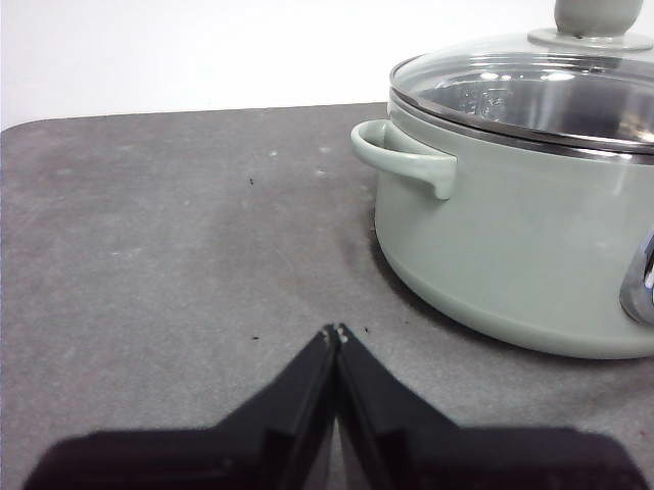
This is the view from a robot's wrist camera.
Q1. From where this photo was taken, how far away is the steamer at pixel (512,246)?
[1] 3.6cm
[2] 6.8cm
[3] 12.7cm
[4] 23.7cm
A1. [4] 23.7cm

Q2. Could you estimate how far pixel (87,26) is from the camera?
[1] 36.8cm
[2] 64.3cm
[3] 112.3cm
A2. [2] 64.3cm

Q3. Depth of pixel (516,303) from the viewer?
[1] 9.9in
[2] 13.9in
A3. [1] 9.9in

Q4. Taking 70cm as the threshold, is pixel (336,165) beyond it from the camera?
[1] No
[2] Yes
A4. [1] No

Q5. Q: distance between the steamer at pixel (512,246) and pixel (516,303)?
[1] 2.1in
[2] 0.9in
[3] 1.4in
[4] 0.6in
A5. [3] 1.4in

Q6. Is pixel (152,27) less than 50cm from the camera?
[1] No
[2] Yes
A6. [1] No

